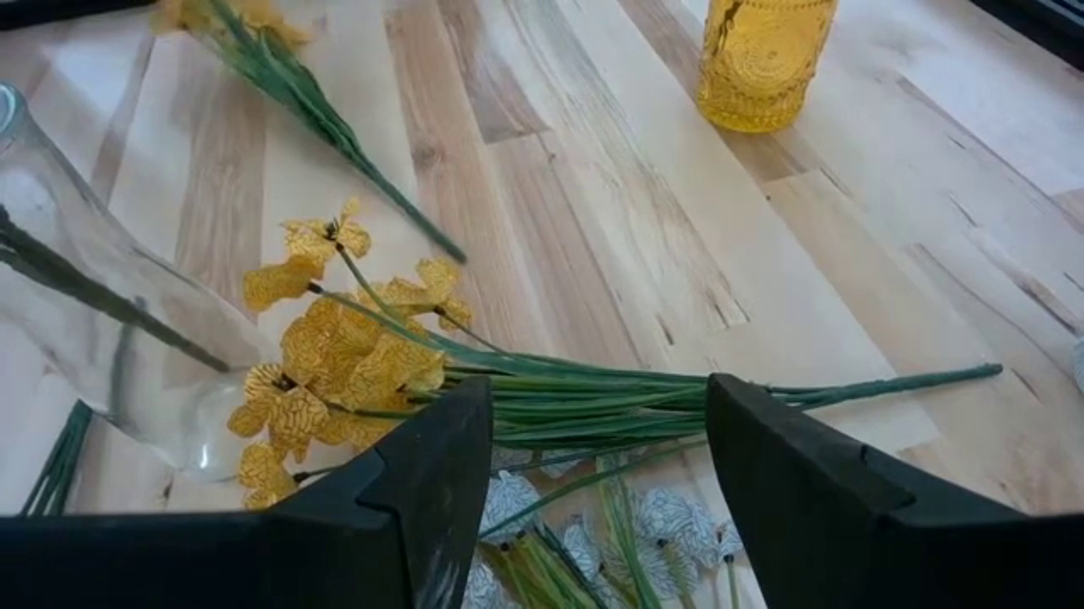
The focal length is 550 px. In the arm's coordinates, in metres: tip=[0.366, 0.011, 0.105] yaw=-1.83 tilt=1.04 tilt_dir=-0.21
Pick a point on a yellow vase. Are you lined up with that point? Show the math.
Yellow vase: pixel (766, 34)
Where the gripper would land if it went straight down: (601, 546)
Error right in the image ≈ 0.103 m
Error up in the image ≈ 0.237 m
Image right, in the arm's axes = (cos(yaw), sin(yaw)) = (cos(-1.83), sin(-1.83)) = (-0.256, -0.967)
Image up, in the arm's axes = (-sin(yaw), cos(yaw)) = (0.967, -0.256)
Move = error right × image right + error up × image up = 0.103 × (-0.256, -0.967) + 0.237 × (0.967, -0.256) = (0.203, -0.160) m
Goal = tip + move = (0.366, 0.011) + (0.203, -0.160) = (0.569, -0.149) m
Distance to move = √(0.203² + (-0.160)²) = 0.258 m
Lined up (within 0.02 m)? 0.258 ≥ 0.02, so no
